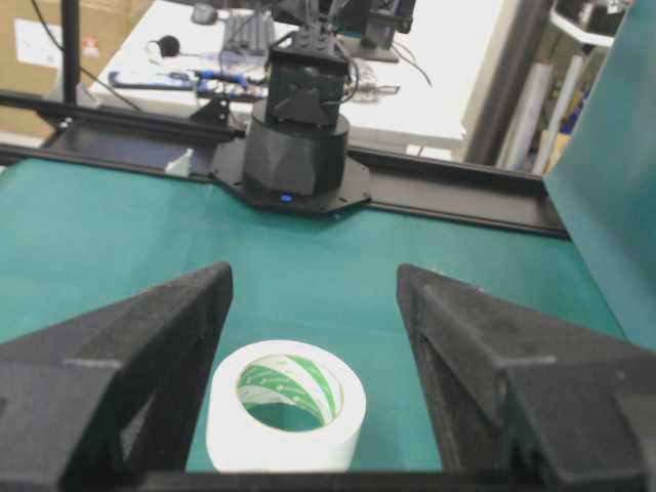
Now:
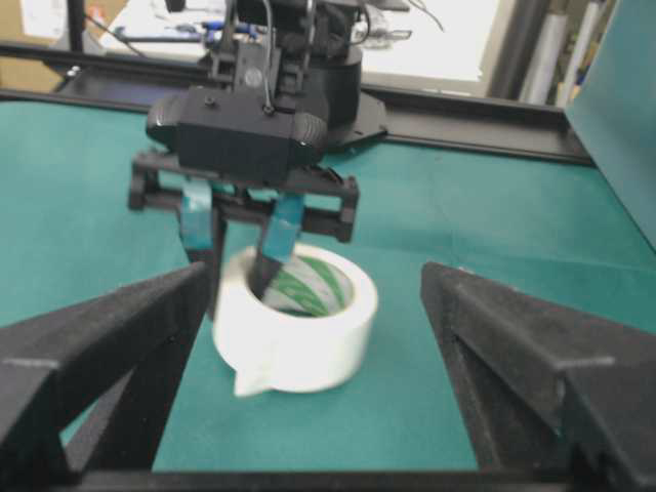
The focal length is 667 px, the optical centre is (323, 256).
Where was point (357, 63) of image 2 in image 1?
[344, 133]
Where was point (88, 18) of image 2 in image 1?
[83, 71]
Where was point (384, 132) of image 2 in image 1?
[368, 200]
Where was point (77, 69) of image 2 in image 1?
[70, 120]
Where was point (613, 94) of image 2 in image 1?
[589, 171]
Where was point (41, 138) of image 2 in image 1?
[32, 197]
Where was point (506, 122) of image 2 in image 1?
[487, 189]
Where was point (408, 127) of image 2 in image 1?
[391, 192]
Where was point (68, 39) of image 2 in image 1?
[62, 91]
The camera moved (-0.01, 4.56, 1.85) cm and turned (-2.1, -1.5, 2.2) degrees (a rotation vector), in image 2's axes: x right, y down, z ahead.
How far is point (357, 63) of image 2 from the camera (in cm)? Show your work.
Match in image 1: (344, 133)
Lens distortion: small
With the camera's turn undone = (344, 133) rotated by (2.1, 1.5, -2.2) degrees = (356, 106)
Parallax in y = 106 − 63 = 43 px
Pixels from centre = 106 − 256 = -150 px
Depth = (focal length × move down − pixels from centre × move ahead) / parallax = (667 × 4.56 − (-150) × 1.85) / 43 = (3041.52 − (-277.5)) / 43 = 3319.02 / 43 = 77.2 cm
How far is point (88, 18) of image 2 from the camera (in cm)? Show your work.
Match in image 1: (83, 71)
Lens distortion: small
With the camera's turn undone = (83, 71) rotated by (2.1, 1.5, -2.2) degrees = (93, 55)
Parallax in y = 55 − 18 = 37 px
Pixels from centre = 55 − 256 = -201 px
Depth = (focal length × move down − pixels from centre × move ahead) / parallax = (667 × 4.56 − (-201) × 1.85) / 37 = (3041.52 − (-371.85)) / 37 = 3413.37 / 37 = 92.3 cm
